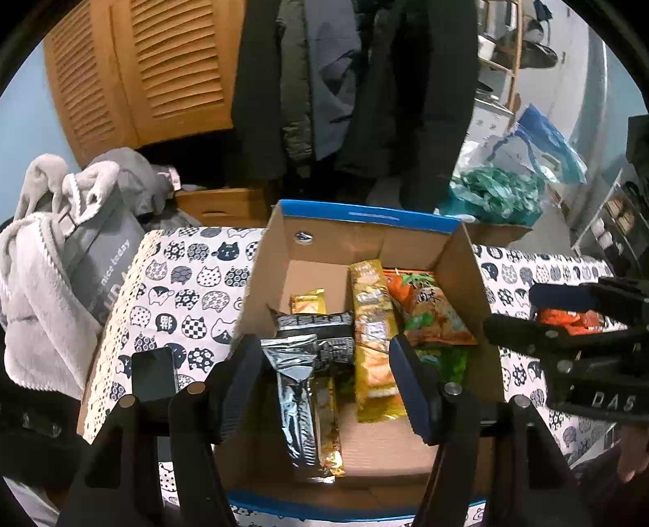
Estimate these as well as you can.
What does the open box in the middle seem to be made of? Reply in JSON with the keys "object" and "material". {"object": "open box", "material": "cardboard"}
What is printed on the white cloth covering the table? Small black, grey and white cartoon animal faces
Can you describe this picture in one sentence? An open box holding several shiny snack-style packets sits on a patterned cloth, with black robotic grippers reaching in and coats hanging in the background.
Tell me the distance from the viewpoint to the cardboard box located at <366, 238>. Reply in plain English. Roughly 316 mm from the viewpoint.
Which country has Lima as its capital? Peru
